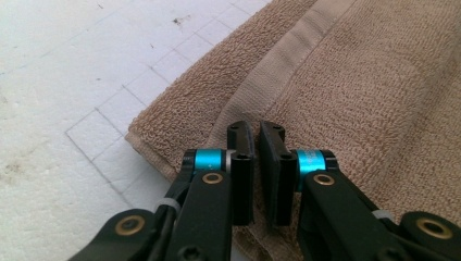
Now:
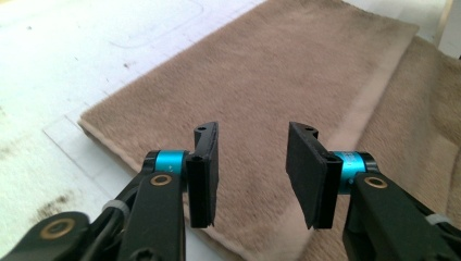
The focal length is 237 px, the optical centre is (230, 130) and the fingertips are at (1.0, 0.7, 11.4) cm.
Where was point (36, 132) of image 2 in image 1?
[56, 135]
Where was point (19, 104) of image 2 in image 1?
[25, 85]
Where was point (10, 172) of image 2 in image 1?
[23, 207]
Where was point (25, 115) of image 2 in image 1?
[37, 105]
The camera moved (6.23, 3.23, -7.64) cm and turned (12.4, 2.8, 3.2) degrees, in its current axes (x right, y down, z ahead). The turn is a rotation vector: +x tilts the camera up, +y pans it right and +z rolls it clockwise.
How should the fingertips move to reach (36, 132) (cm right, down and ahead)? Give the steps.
In image 1: (56, 135)
Lens distortion: small
Without the rotation = (56, 135) rotated by (-12.4, -2.8, -3.2) degrees = (33, 200)
Parallax in y = 200 - 132 = 68 px
Pixels from centre = 200 - 130 = 70 px
Depth = (focal length * move down - pixels from centre * move ahead) / parallax = (237 * 3.23 - 70 * (-7.64)) / 68 = (765.51 - (-534.8)) / 68 = 1300.31 / 68 = 19.1 cm
Right of the camera ≈ -15.9 cm
Down from the camera ≈ 0.1 cm
Offset = (right, down, depth) - fingertips = (-15.9, 0.1, 19.1) - (1.0, 0.7, 11.4) = (-16.9, -0.6, 7.7) cm
Between the fingers? no
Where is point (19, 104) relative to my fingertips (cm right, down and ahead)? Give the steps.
In image 1: (25, 85)
Lens distortion: small
Without the rotation = (25, 85) rotated by (-12.4, -2.8, -3.2) degrees = (6, 148)
Parallax in y = 148 - 104 = 44 px
Pixels from centre = 148 - 130 = 18 px
Depth = (focal length * move down - pixels from centre * move ahead) / parallax = (237 * 3.23 - 18 * (-7.64)) / 44 = (765.51 - (-137.52)) / 44 = 903.03 / 44 = 20.5 cm
Right of the camera ≈ -18.5 cm
Down from the camera ≈ -2.2 cm
Offset = (right, down, depth) - fingertips = (-18.5, -2.2, 20.5) - (1.0, 0.7, 11.4) = (-19.5, -2.9, 9.1) cm
Between the fingers? no
